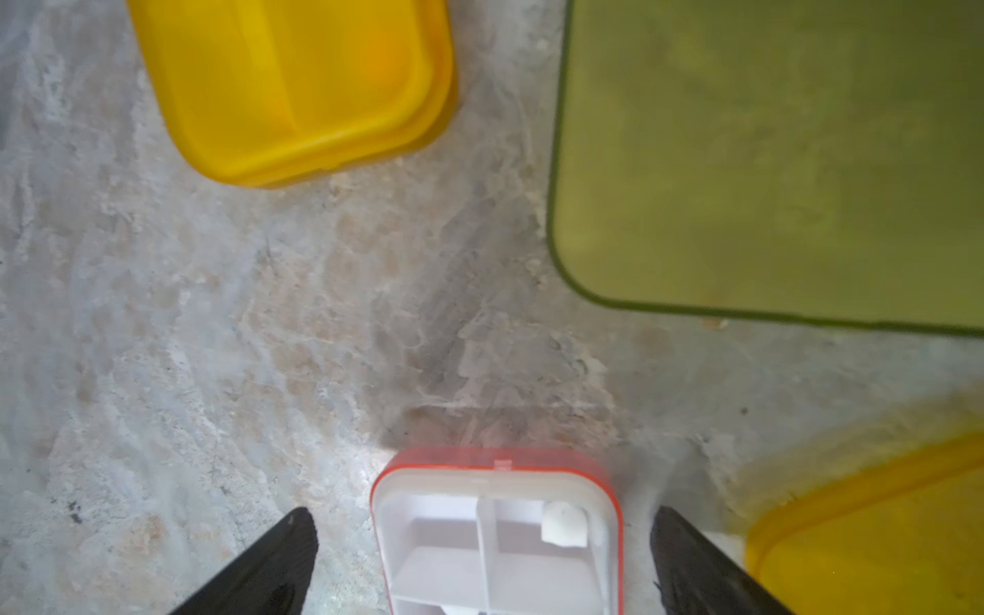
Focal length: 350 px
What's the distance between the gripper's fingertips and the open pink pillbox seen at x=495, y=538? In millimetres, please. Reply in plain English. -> The distance from the fingertips to the open pink pillbox seen at x=495, y=538 is 17 mm.
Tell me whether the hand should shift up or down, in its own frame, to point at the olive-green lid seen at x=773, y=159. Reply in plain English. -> In the tool frame, the vertical direction toward the olive-green lid seen at x=773, y=159 is up.
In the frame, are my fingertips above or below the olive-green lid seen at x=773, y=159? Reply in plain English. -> The fingertips appear below the olive-green lid seen at x=773, y=159 in the frame.
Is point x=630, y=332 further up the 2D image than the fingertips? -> Yes.
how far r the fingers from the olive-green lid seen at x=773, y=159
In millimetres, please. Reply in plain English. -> Distance from the claw tips to the olive-green lid seen at x=773, y=159 is estimated at 107 mm.
